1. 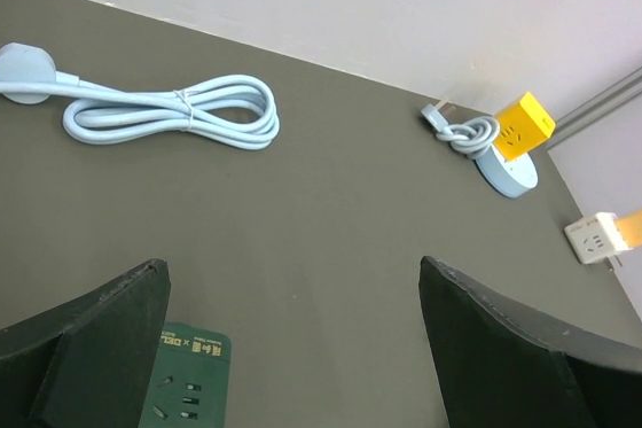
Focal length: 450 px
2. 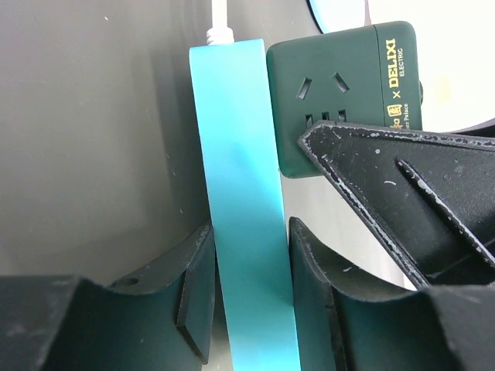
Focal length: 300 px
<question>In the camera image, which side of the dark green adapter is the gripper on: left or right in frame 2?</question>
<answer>left</answer>
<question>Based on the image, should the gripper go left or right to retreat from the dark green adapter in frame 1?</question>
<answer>right</answer>
